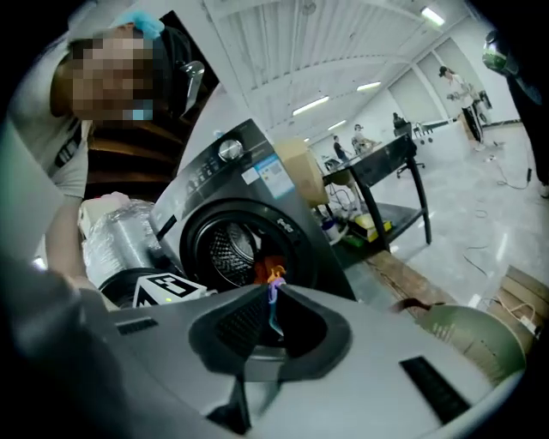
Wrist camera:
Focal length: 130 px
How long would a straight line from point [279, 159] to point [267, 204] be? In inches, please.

4.9 inches.

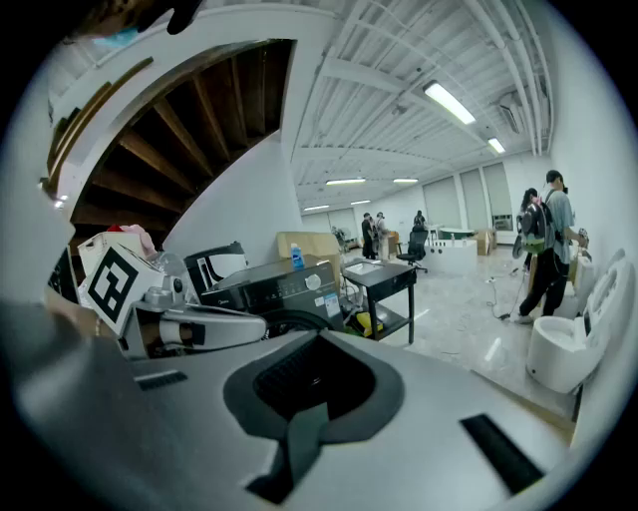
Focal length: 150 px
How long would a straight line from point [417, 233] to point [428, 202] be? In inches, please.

111.0 inches.

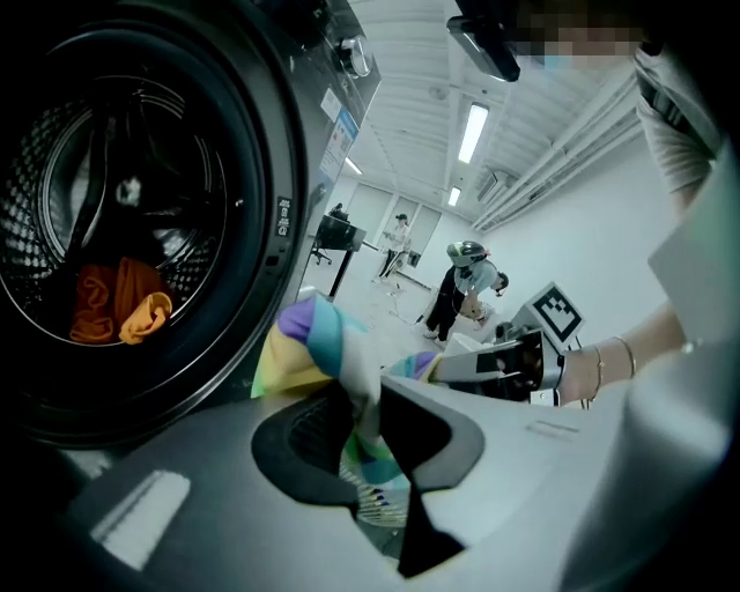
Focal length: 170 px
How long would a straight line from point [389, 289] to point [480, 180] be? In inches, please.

115.4 inches.

